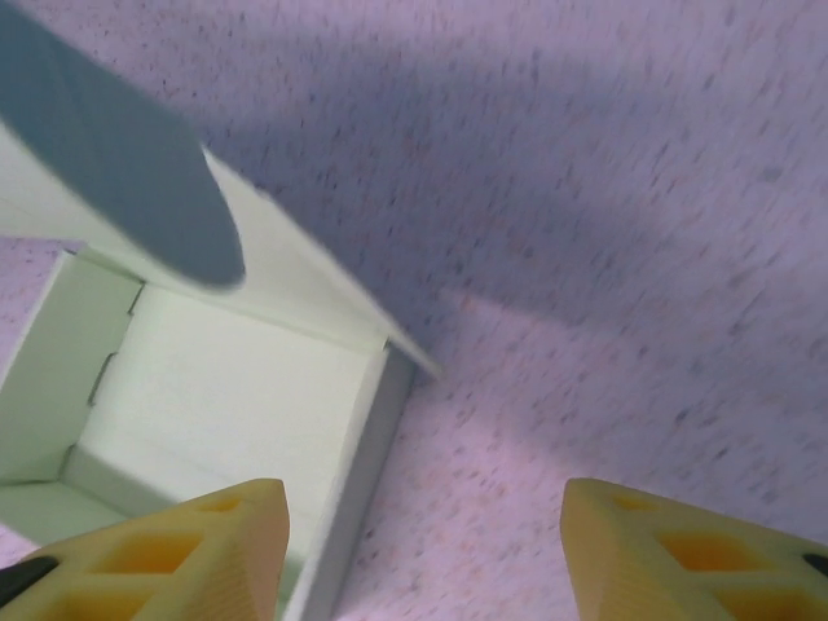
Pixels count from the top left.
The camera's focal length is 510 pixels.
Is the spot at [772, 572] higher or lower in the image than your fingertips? Lower
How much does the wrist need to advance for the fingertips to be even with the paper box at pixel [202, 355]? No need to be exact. About 5 in
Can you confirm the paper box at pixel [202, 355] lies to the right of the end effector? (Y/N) N
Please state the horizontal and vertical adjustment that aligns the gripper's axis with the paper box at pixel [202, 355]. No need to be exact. 4 in to the left, 2 in down
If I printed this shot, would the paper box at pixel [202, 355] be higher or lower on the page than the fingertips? Higher
